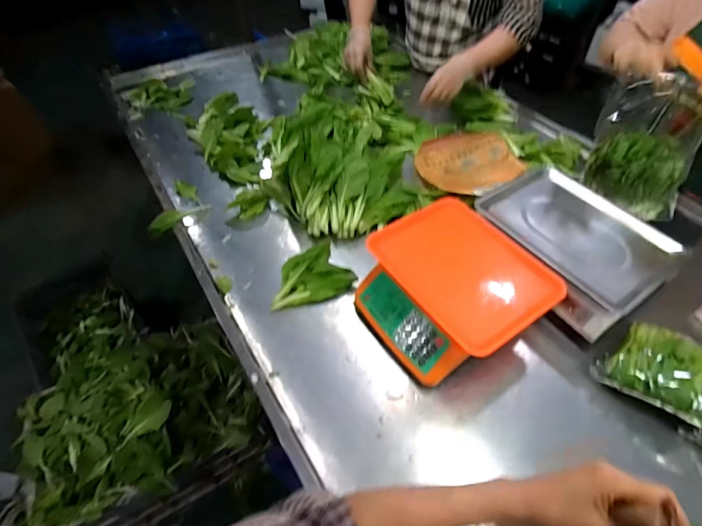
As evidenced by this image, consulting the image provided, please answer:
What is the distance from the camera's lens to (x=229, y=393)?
3.895ft

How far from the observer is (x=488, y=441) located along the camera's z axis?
60.7 cm

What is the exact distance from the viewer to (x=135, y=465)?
3.443 feet

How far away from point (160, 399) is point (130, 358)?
0.641 ft

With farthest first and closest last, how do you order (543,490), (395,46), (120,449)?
(395,46), (120,449), (543,490)

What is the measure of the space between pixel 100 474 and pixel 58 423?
0.22m

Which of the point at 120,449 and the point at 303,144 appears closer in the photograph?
the point at 303,144

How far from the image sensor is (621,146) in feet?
2.62

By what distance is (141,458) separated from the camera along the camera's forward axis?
1.05 meters

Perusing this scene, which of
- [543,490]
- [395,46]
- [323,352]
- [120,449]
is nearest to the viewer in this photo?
[543,490]

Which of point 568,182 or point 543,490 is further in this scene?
point 568,182

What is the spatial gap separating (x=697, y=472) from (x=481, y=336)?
0.44 meters

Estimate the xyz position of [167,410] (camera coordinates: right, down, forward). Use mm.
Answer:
(-488, 393, 1065)

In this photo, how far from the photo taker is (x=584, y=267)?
0.75 meters

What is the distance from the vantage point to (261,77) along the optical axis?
1.41 m

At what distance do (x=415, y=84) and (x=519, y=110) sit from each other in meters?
0.39

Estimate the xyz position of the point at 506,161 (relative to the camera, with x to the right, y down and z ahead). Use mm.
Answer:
(413, -268, 1040)

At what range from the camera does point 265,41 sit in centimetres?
156.8

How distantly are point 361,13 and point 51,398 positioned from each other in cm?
150.8

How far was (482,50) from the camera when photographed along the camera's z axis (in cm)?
108.2

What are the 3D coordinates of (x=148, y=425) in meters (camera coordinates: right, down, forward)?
(-0.534, 0.431, 1.055)

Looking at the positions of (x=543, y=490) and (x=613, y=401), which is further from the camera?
(x=613, y=401)

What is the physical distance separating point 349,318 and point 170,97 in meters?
1.05
